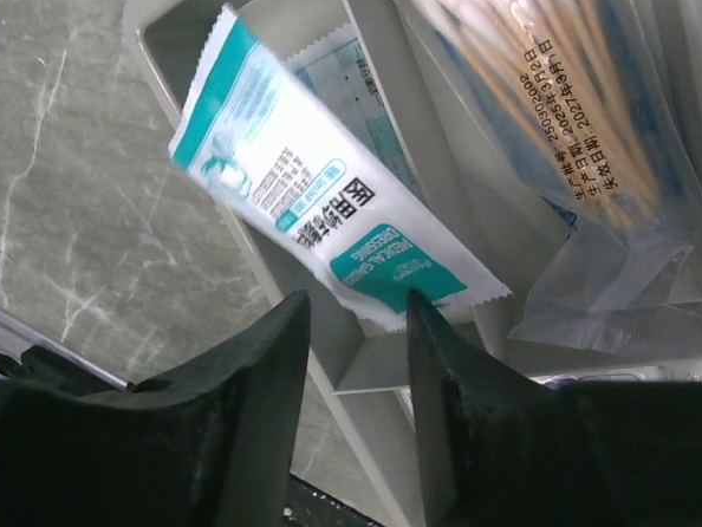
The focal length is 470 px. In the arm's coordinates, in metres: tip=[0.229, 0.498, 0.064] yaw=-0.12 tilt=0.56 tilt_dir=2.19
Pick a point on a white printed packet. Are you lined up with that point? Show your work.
White printed packet: at (255, 137)
Going straight down, the gripper lands at: (357, 298)
Gap right in the image ≈ -0.023 m
Gap up in the image ≈ 0.052 m
Image right, in the arm's axes = (cos(yaw), sin(yaw)) = (cos(-0.12), sin(-0.12)) = (0.993, -0.120)
Image up, in the arm's axes = (-sin(yaw), cos(yaw)) = (0.120, 0.993)
Move = gap right × image right + gap up × image up = -0.023 × (0.993, -0.120) + 0.052 × (0.120, 0.993) = (-0.017, 0.054) m
Goal = tip + move = (0.229, 0.498) + (-0.017, 0.054) = (0.212, 0.552) m
Distance to move = √((-0.017)² + 0.054²) = 0.057 m
Lined up (within 0.02 m)? 0.057 ≥ 0.02, so no
